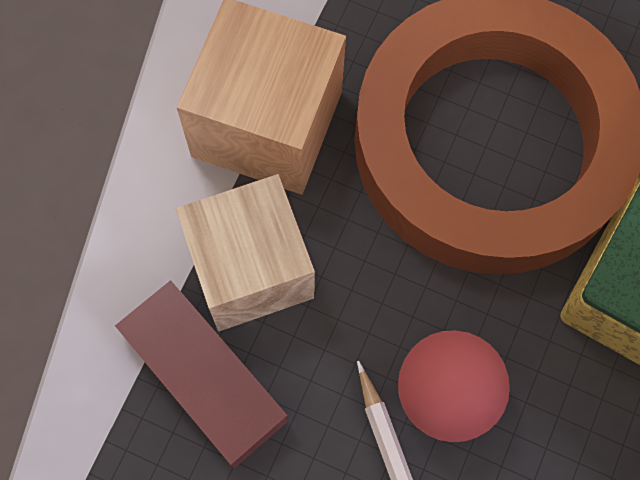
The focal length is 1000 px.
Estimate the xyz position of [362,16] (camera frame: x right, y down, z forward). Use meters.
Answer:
(0.018, -0.095, 0.428)

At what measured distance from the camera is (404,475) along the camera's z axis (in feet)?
1.20

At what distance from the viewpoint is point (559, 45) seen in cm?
39.8

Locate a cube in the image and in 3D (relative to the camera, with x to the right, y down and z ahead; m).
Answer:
[262, 94], at (-0.021, -0.053, 0.364)

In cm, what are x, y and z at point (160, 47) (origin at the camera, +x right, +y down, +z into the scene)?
(-6.7, -8.1, 42.3)

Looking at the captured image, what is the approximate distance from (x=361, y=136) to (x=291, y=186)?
0.117 feet

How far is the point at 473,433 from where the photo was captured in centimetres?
35.0

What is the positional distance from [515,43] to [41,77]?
1008 millimetres

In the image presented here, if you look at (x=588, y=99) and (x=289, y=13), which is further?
(x=289, y=13)

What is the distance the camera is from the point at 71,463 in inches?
14.66

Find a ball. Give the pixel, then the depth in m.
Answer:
(453,386), 0.343 m

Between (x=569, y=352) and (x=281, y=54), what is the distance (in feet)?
0.52

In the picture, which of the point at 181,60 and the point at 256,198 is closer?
the point at 256,198

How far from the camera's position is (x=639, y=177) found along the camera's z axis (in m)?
0.38

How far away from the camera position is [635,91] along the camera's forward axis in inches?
15.47

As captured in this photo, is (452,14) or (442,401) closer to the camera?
(442,401)

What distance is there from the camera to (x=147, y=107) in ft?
1.36

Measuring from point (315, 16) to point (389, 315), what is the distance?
5.26 inches

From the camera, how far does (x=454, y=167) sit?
1.340 ft
